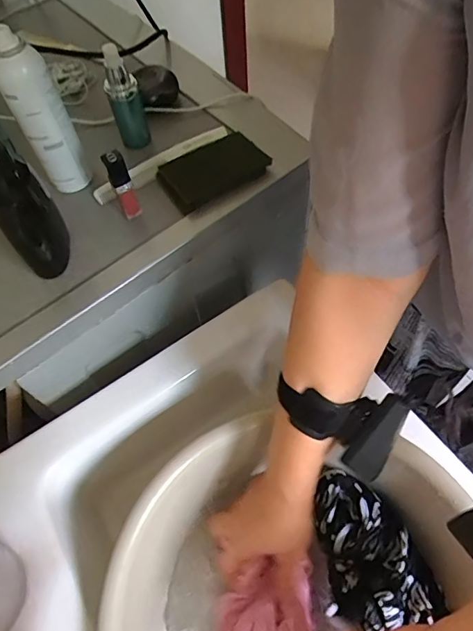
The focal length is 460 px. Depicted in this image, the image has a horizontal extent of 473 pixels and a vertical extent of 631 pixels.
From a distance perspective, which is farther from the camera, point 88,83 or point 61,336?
point 88,83

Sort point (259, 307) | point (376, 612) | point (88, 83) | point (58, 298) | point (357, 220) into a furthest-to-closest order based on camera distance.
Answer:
point (88, 83), point (259, 307), point (58, 298), point (376, 612), point (357, 220)

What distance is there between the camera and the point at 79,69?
598 mm

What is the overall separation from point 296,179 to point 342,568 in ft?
1.34

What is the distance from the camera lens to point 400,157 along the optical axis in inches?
9.36

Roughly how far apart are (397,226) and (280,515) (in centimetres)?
25.9

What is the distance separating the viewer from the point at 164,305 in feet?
1.72

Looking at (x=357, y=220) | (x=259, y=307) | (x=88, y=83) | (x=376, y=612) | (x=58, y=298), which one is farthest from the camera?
(x=88, y=83)

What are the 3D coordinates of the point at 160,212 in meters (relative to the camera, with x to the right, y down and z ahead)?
(-0.081, -0.110, 0.490)

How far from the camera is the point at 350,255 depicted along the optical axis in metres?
0.29

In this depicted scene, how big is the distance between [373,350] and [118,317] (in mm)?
265

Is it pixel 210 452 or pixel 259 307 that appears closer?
pixel 210 452

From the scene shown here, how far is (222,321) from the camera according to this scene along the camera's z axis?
50.7cm

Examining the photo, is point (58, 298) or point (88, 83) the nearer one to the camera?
point (58, 298)

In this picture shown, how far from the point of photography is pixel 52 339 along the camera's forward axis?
0.43 meters

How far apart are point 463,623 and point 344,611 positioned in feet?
0.51

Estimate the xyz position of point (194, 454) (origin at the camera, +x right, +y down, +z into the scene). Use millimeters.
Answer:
(-40, 130, 427)

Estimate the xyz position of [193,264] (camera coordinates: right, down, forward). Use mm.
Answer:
(-48, -57, 509)

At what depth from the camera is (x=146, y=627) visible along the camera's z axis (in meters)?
0.42

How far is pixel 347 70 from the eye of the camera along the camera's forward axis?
0.786ft

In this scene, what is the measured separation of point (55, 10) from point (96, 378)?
612mm

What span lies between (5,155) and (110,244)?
13.0 centimetres

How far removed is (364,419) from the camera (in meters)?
0.35
